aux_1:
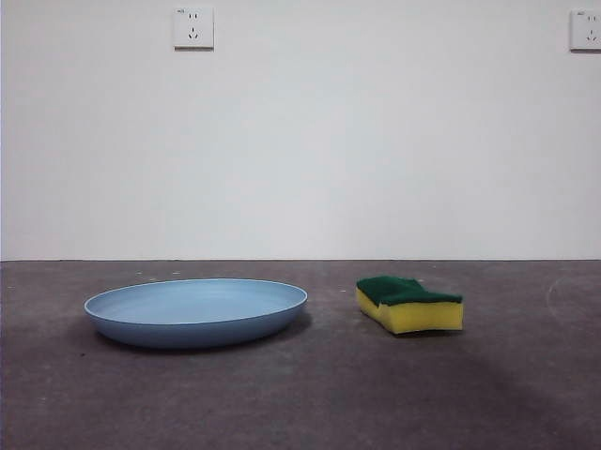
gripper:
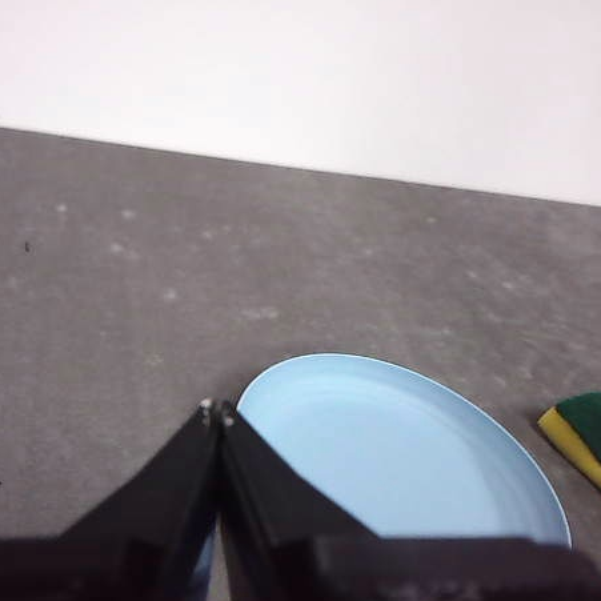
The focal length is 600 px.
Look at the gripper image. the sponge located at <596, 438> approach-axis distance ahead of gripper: 25cm
